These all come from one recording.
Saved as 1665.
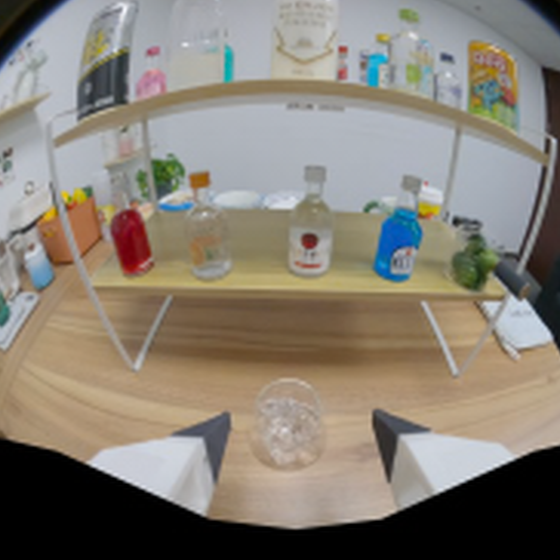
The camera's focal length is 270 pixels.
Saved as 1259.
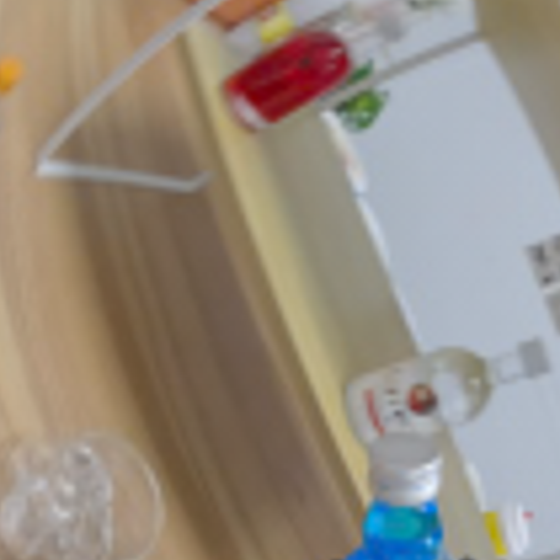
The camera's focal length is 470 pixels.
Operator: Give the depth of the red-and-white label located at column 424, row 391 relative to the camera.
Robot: 19.7 centimetres.
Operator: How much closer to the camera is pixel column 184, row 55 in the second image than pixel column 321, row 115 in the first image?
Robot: 142.1 centimetres.
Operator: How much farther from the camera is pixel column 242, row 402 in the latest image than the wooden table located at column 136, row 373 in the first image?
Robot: 8.0 centimetres.
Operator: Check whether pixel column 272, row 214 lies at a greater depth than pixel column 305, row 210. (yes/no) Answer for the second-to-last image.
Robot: Yes.
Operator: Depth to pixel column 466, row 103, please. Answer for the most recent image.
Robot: 187.2 centimetres.
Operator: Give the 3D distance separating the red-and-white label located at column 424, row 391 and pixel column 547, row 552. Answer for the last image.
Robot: 232.6 centimetres.
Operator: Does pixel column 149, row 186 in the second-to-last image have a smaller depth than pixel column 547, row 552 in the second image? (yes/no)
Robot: Yes.
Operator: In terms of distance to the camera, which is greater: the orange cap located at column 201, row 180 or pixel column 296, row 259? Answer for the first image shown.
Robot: Pixel column 296, row 259.
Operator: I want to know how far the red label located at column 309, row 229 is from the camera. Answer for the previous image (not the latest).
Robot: 21.8 centimetres.
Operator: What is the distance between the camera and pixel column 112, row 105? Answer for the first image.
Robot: 15.8 centimetres.
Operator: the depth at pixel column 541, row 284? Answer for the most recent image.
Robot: 174.7 centimetres.
